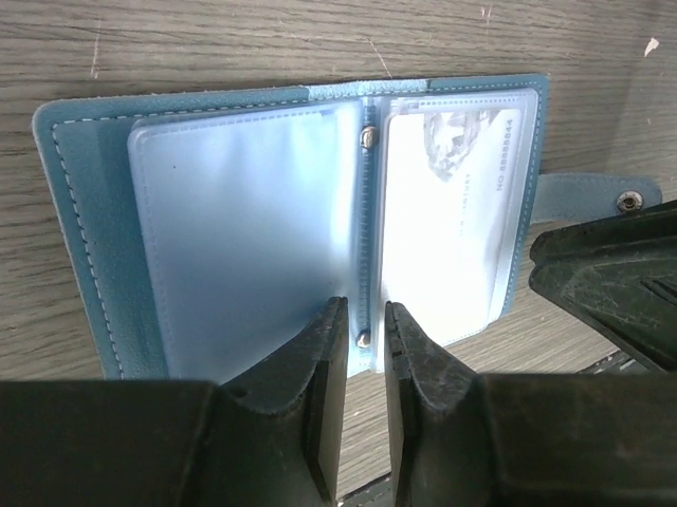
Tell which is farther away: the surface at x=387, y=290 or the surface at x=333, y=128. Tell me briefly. It's the surface at x=387, y=290.
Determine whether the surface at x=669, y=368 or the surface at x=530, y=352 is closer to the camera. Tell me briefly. The surface at x=669, y=368 is nearer the lens.
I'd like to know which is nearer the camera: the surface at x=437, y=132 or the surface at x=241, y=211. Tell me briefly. Looks like the surface at x=241, y=211.
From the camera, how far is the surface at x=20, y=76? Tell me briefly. Somewhere near 9.3 cm.
